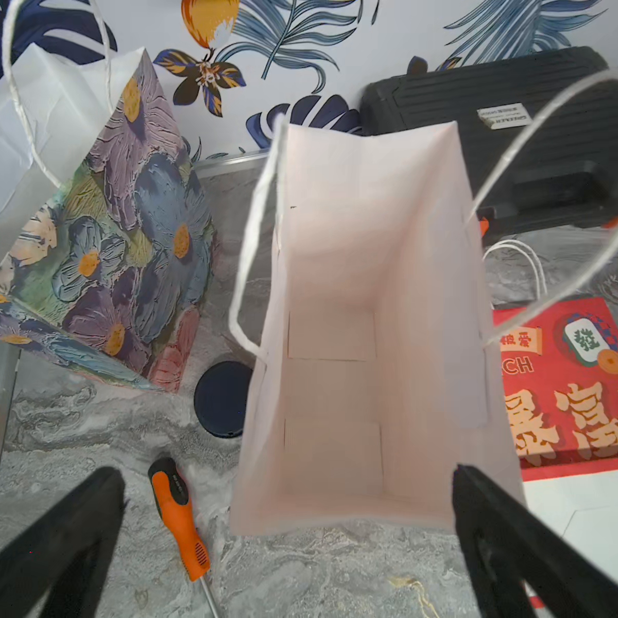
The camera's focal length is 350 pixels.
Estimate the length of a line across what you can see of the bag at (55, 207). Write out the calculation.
Real size ≈ 23.1 cm
Edges: (2, 340), (118, 53)
Size in the image = √((118 - 2)² + (340 - 53)²) = 310 px
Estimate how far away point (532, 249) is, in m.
0.467
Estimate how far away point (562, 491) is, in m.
0.347
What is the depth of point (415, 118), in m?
0.486
